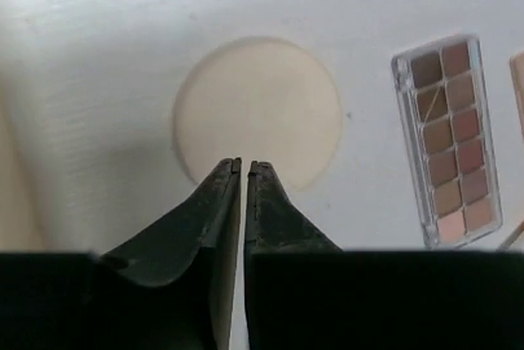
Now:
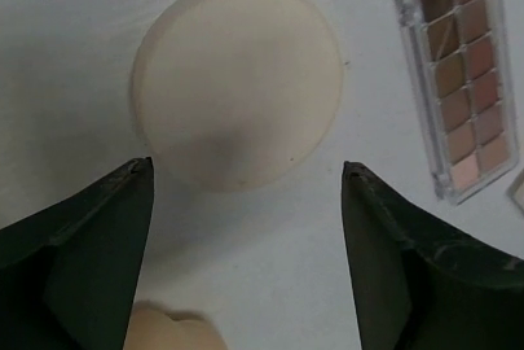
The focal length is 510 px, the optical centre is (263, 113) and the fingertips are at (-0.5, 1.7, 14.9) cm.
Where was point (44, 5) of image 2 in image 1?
[120, 42]
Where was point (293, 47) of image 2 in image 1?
[303, 95]
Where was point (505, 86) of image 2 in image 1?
[489, 153]
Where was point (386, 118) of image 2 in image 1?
[379, 166]
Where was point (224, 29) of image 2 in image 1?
[250, 74]
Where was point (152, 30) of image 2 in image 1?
[195, 68]
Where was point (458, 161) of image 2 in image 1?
[445, 215]
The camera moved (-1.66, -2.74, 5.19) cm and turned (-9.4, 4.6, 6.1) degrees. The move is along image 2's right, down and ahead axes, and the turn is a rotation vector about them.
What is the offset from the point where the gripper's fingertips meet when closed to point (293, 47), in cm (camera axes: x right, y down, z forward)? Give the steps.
In image 1: (303, 95)
Lens distortion: small
Corrected for the turn = (303, 95) rotated by (9.4, -4.6, -6.1) degrees = (256, 8)
Parallax in y = 8 − 47 = -39 px
Pixels from centre = 8 − 113 = -105 px
Depth = (focal length × move down − pixels from centre × move ahead) / parallax = (510 × (-2.74) − (-105) × 5.19) / (-39) = (-1397.4 − (-544.95)) / (-39) = -852.45 / (-39) = 21.9 cm
Right of the camera = (x − centre x) × depth / focal length = (293 − 263) × 21.9 / 510 = 1.3 cm
Down from the camera = (y − centre y) × depth / focal length = (47 − 113) × 21.9 / 510 = -2.8 cm
Offset = (right, down, depth) − fingertips = (1.3, -2.8, 21.9) − (-0.5, 1.7, 14.9) = (1.8, -4.5, 7.0) cm
Would closing now pinch that exact spot? no
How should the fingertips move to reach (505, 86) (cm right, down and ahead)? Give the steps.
In image 1: (489, 153)
Lens distortion: small
Corrected for the turn = (489, 153) rotated by (9.4, -4.6, -6.1) degrees = (441, 48)
Parallax in x = 441 − 505 = -64 px
Pixels from centre = 441 − 263 = 178 px
Depth = (focal length × move right − pixels from centre × move ahead) / parallax = (510 × (-1.66) − 178 × 5.19) / (-64) = (-846.6 − 923.82) / (-64) = -1770.42 / (-64) = 27.7 cm
Right of the camera ≈ 13.3 cm
Down from the camera ≈ -1.5 cm
Offset = (right, down, depth) − fingertips = (13.3, -1.5, 27.7) − (-0.5, 1.7, 14.9) = (13.8, -3.2, 12.8) cm
Would closing now pinch that exact spot? no
